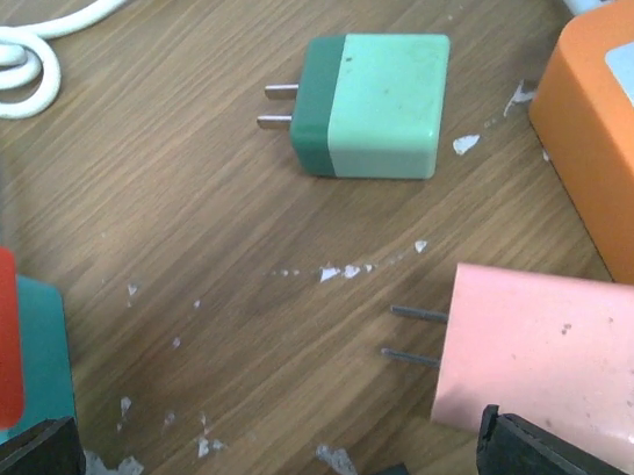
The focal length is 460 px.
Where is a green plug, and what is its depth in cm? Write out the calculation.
Pixel: (372, 105)
Endpoints: (351, 178), (354, 34)
Apparent span = √((354 - 351)² + (178 - 34)²) = 144 px
Actual span ≈ 4.4 cm
Depth = focal length · actual span / apparent span = 460 · 4.4 / 144 = 14.1 cm
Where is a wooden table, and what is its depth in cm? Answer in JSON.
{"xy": [232, 232], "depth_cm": 16.6}
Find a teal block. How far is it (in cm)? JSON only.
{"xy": [41, 337], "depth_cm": 16.0}
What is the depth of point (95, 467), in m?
0.156
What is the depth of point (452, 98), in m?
0.157
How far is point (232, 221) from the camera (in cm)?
16.8
